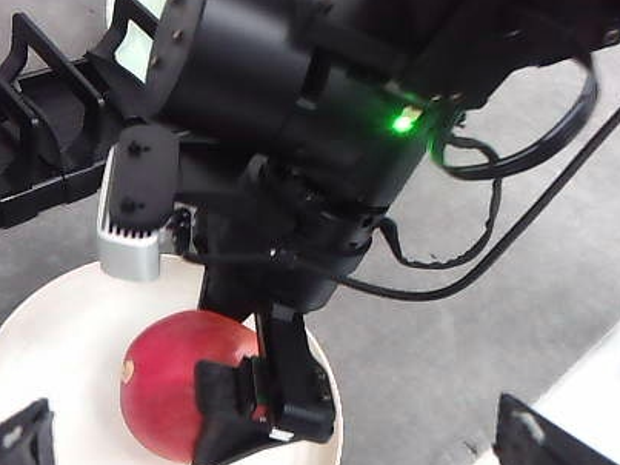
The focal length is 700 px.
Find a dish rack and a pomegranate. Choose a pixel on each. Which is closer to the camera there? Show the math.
Dish rack: at (60, 119), depth ≈ 52.1 cm
Pomegranate: at (162, 416), depth ≈ 34.5 cm
Comparison: 34.5 < 52.1
Closer: pomegranate
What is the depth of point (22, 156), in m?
0.448
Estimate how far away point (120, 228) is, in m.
0.258
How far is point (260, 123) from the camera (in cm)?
24.0
